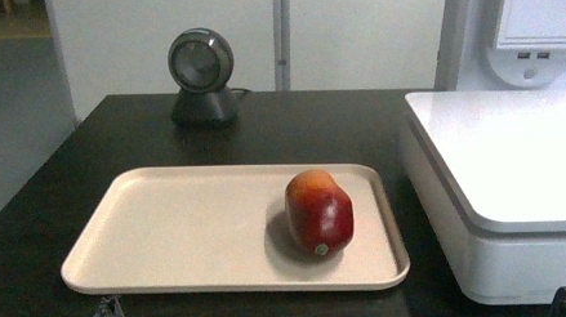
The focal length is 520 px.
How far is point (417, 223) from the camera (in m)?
0.514
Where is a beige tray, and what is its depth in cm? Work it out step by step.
Location: (168, 228)
Edge pixels: (83, 230), (397, 226)
Size in the image = sqrt((397 - 83)^2 + (230 - 226)^2) = 314 px
Physical size ≈ 29.9 cm
Depth = focal length * physical size / size in the image = 520 * 29.9 / 314 = 49.5 cm
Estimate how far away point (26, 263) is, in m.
0.473
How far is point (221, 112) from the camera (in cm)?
74.4
